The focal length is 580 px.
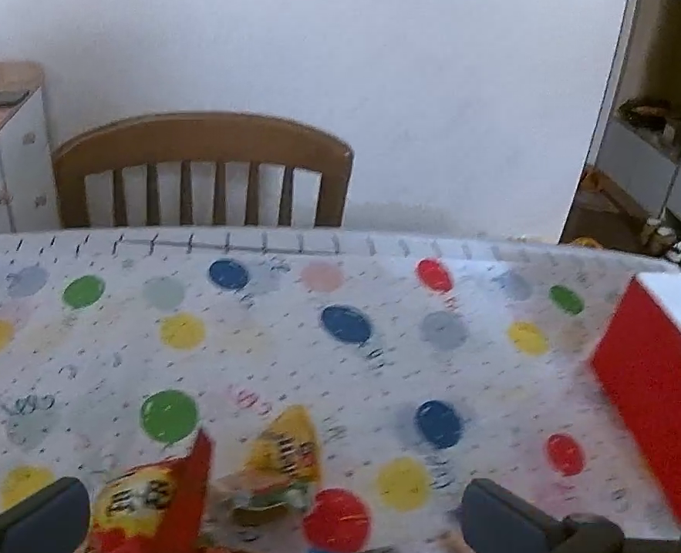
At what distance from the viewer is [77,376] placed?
0.411 meters

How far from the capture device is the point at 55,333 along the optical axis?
0.448 m

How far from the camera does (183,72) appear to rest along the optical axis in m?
1.094

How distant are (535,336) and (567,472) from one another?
0.539ft

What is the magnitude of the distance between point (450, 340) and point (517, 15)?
0.945 metres

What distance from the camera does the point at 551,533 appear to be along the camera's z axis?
9.5cm

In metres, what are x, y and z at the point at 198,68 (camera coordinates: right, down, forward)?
(-0.277, -0.430, 1.095)

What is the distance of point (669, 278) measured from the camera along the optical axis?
0.468 m

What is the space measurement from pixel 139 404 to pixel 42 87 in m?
0.908

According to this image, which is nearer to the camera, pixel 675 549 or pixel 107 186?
pixel 675 549

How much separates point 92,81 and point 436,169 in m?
0.788

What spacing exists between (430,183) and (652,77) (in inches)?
88.40

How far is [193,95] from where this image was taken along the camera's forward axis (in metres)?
1.126

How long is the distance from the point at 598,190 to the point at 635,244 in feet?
1.794

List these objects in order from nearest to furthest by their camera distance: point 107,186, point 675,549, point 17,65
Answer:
point 675,549 → point 107,186 → point 17,65

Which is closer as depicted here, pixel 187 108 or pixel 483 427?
pixel 483 427

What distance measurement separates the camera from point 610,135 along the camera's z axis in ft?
9.441

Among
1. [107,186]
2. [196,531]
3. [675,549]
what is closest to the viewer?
[675,549]

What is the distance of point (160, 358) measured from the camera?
441 mm

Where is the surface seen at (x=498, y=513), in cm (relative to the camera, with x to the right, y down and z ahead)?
(3.6, 5.1, 11.5)

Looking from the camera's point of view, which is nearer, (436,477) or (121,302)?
(436,477)

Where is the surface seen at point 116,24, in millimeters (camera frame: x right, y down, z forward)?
(-424, -515, 1003)

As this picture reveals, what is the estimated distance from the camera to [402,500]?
362mm
